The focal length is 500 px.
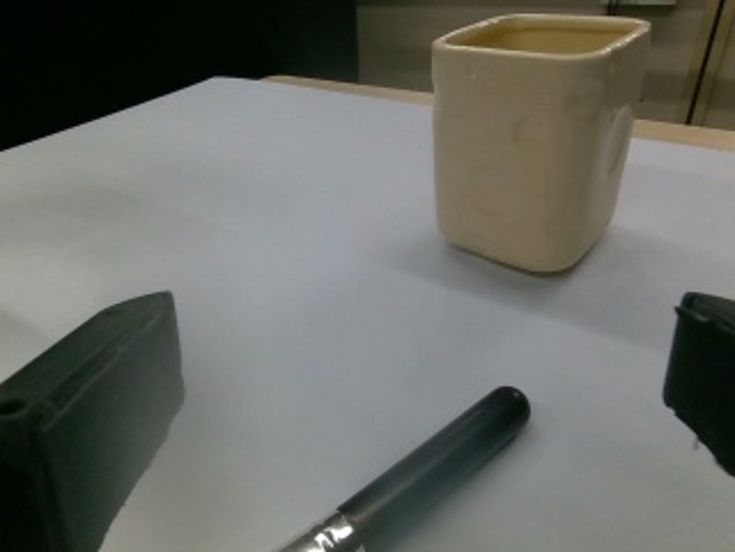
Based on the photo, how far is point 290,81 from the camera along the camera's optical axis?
2.282 feet

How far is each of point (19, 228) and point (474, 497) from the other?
1.200ft

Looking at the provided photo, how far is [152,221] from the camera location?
0.35 m

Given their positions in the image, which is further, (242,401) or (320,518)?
(242,401)

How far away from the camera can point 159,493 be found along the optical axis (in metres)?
0.18

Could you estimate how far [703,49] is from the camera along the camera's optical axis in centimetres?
118.1

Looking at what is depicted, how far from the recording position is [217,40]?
1.04m

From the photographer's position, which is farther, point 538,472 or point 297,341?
point 297,341

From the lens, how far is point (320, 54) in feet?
4.28

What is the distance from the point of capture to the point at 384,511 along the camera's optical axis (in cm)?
15.1

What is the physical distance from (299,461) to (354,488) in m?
0.02

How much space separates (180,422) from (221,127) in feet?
1.21

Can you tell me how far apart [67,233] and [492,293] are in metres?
0.29

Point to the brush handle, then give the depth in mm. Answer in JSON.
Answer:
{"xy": [430, 468], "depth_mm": 161}

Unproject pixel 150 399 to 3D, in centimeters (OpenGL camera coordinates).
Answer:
(-3.4, -1.9, -7.8)

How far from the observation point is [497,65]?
0.675ft

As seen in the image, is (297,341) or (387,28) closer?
(297,341)

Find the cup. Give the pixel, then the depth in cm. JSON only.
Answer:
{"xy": [538, 139], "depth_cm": 21.0}

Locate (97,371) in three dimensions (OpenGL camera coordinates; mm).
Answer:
(-36, -13, -66)
